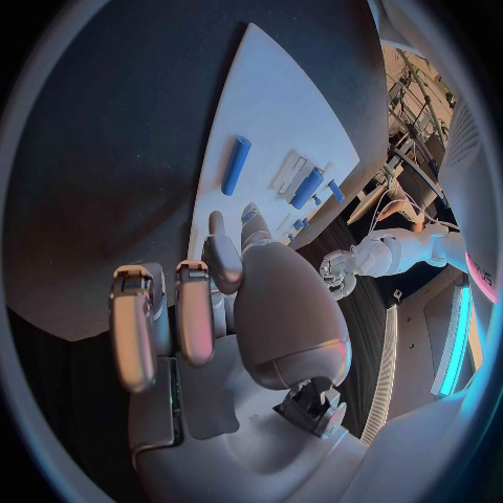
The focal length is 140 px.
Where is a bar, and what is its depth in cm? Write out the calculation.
Position in the image: (236, 163)
Opposite edges: (226, 193), (244, 138)
Span in the image = sqrt((244 - 226)^2 + (193 - 138)^2) = 58 px
Physical span ≈ 4.8 cm
Distance = focal length * physical span / span in the image = 140 * 4.8 / 58 = 11.6 cm
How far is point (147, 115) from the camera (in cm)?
6.4
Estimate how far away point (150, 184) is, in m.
0.104
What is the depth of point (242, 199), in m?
0.187
